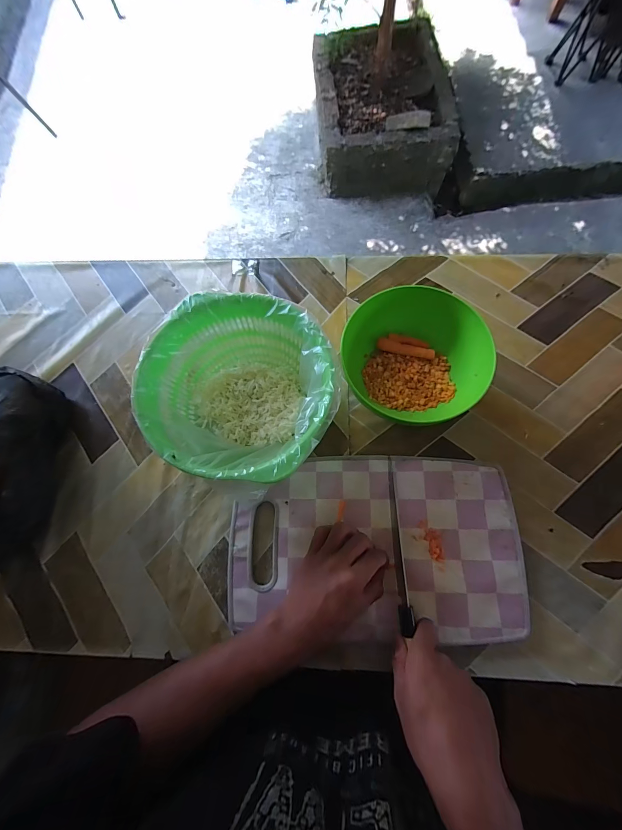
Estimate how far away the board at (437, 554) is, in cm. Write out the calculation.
Edge pixels: (227, 550), (523, 552)
True size ≈ 37.0 cm
Apparent size = sqrt((523 - 227)^2 + (552 - 550)^2) = 296 px
Focal length ≈ 320 px
Distance from the camera = focal length * true size / apparent size = 320 * 37.0 / 296 = 40.0 cm
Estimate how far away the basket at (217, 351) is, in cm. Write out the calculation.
Edge pixels: (130, 392), (340, 390)
True size ≈ 27.0 cm
Apparent size = sqrt((340 - 130)^2 + (392 - 390)^2) = 210 px
Distance from the camera = focal length * true size / apparent size = 320 * 27.0 / 210 = 41.1 cm
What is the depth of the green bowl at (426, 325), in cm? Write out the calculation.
Edge pixels: (339, 354), (496, 354)
True size ≈ 21.6 cm
Apparent size = 496 - 339 = 157 px
Distance from the camera = focal length * true size / apparent size = 320 * 21.6 / 157 = 44.0 cm
